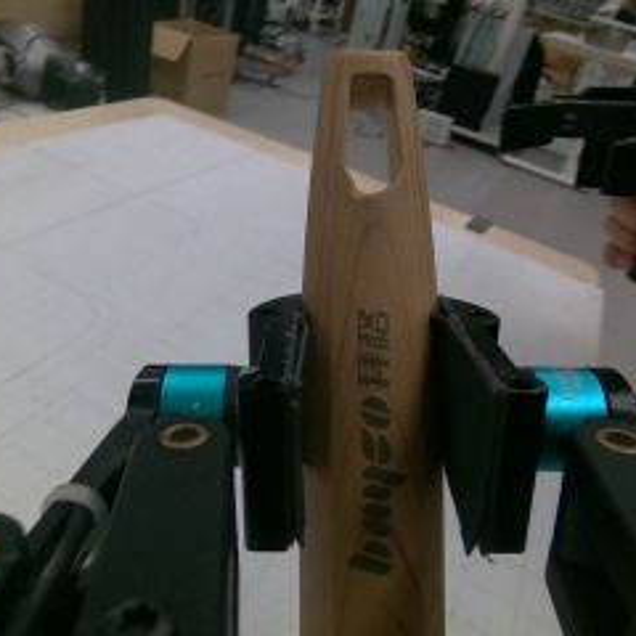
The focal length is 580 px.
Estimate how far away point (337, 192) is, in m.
0.088
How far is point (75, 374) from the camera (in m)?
0.287
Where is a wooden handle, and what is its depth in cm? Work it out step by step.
Pixel: (369, 266)
Edges: (308, 343), (427, 343)
Apparent size = 427 - 308 = 119 px
Real size ≈ 1.8 cm
Distance from the camera = focal length × real size / apparent size = 580 × 1.8 / 119 = 8.8 cm
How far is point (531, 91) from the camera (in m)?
3.548
